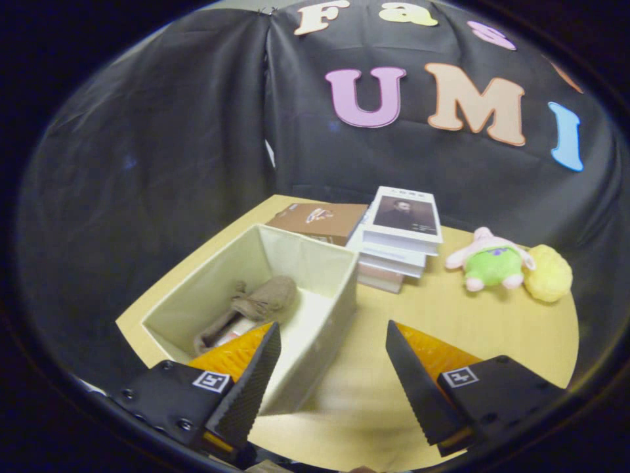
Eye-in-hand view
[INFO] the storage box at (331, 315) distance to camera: 8.8 inches
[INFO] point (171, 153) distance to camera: 22.0 inches
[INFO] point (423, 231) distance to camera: 16.3 inches
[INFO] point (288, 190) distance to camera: 42.4 inches
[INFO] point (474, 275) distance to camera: 14.1 inches
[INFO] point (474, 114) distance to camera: 17.9 inches
